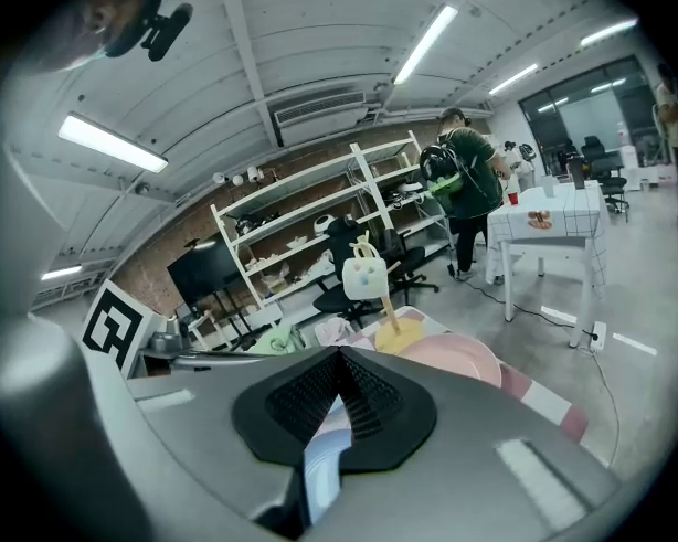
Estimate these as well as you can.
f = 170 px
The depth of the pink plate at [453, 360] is 0.3 metres.
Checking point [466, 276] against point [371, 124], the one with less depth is point [466, 276].
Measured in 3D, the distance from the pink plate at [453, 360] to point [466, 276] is 1.7 metres.
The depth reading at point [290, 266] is 2.5 metres.
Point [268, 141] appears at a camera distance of 2.1 metres.
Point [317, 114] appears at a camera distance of 1.7 metres.
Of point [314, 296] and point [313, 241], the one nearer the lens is point [313, 241].
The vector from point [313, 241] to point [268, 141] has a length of 1.9 metres.
